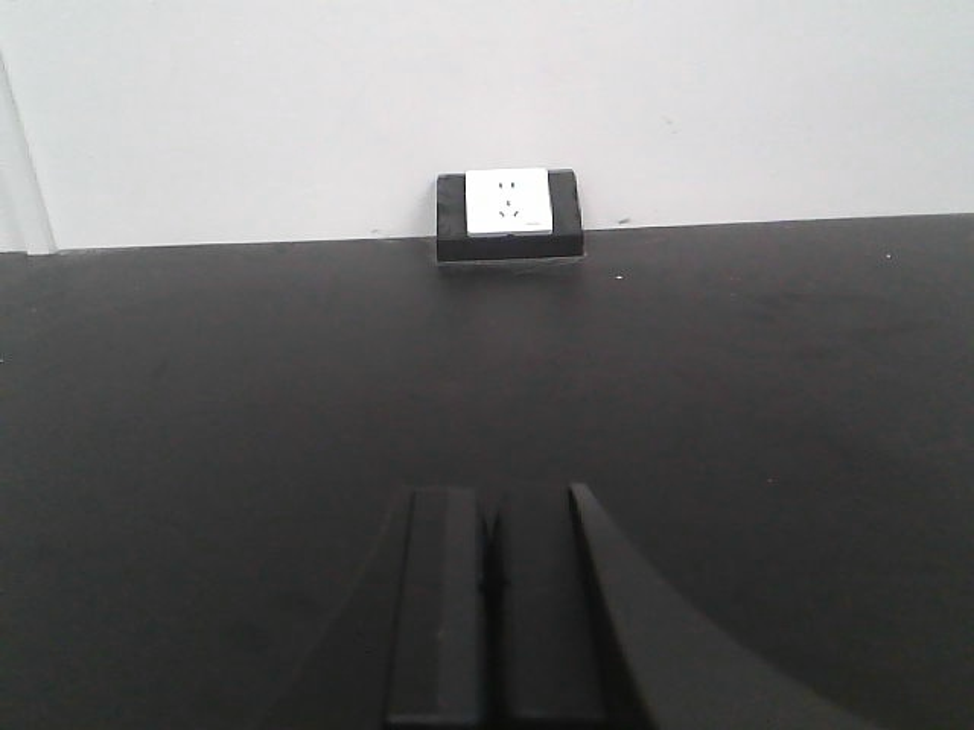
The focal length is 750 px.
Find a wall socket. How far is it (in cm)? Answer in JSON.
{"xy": [509, 201], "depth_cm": 76.2}
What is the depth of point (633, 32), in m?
0.749
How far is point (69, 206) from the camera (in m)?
0.810
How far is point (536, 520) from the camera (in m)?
0.105
